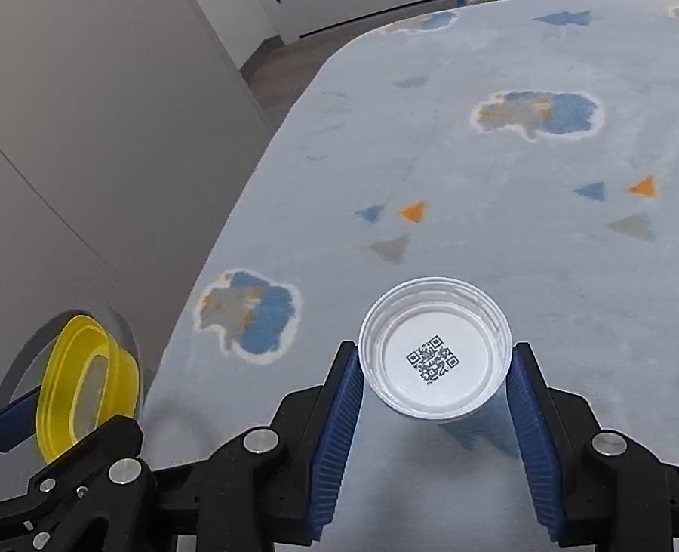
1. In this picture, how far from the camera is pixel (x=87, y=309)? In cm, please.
35.5 centimeters
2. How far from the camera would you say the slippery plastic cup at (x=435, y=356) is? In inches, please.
4.9 inches
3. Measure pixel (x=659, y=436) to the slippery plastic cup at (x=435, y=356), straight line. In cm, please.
10.3 centimeters
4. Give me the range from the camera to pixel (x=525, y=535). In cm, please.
14.5 centimeters
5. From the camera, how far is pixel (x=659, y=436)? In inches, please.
5.5 inches
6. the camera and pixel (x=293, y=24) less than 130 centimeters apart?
No
